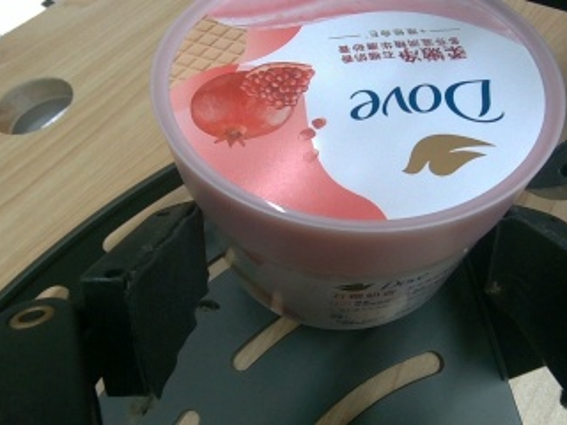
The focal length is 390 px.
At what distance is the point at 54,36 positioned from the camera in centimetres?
29.0

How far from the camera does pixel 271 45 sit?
8.7 cm

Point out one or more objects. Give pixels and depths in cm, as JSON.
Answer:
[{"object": "tub", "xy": [355, 133], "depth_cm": 7.3}]

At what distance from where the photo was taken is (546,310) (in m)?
0.07

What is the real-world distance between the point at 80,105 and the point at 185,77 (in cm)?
19.7

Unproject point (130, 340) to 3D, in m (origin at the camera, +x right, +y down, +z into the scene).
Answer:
(-0.027, 0.022, 0.069)

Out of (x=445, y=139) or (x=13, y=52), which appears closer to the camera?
(x=445, y=139)

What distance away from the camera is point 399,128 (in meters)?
0.07

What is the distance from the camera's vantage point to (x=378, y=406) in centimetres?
13.9

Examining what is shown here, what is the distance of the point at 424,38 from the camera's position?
0.09 m

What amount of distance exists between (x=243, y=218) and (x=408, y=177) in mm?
31

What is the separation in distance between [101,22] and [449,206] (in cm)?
31.3

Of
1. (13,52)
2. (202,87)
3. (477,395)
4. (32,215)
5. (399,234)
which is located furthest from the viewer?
(13,52)

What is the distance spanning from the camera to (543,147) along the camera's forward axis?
6.9cm

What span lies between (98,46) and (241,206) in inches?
10.51

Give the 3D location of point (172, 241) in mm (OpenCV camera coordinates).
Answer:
(-23, 6, 83)

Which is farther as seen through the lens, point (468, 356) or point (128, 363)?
point (468, 356)

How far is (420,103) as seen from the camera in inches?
2.97
